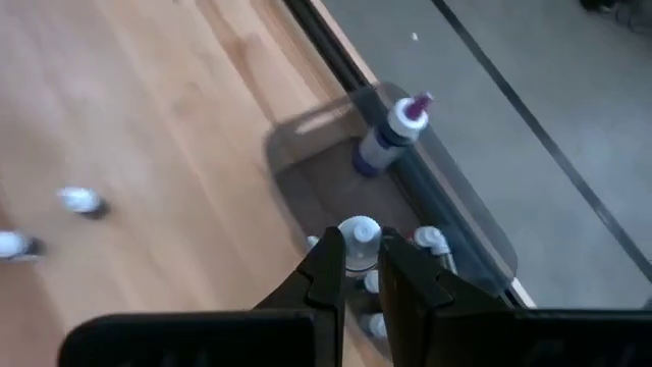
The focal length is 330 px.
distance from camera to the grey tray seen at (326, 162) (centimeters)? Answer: 33.6cm
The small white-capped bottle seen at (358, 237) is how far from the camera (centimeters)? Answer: 9.7cm
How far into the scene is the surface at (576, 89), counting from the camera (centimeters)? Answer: 173.4cm
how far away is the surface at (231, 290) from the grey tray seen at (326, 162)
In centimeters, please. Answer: 14.9cm
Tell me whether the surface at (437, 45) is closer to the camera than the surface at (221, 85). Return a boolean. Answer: false
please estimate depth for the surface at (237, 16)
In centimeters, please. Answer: 36.7cm
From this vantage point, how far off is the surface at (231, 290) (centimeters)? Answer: 27.7cm
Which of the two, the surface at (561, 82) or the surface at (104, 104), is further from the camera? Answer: the surface at (561, 82)
